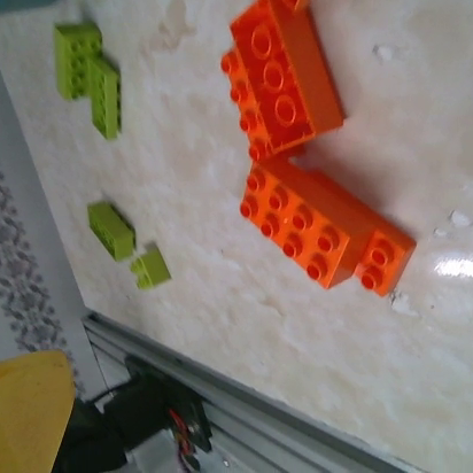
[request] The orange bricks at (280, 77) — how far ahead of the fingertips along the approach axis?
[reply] 13.5 centimetres
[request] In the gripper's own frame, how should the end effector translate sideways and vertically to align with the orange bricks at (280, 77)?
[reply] right by 0.1 centimetres, up by 3.5 centimetres
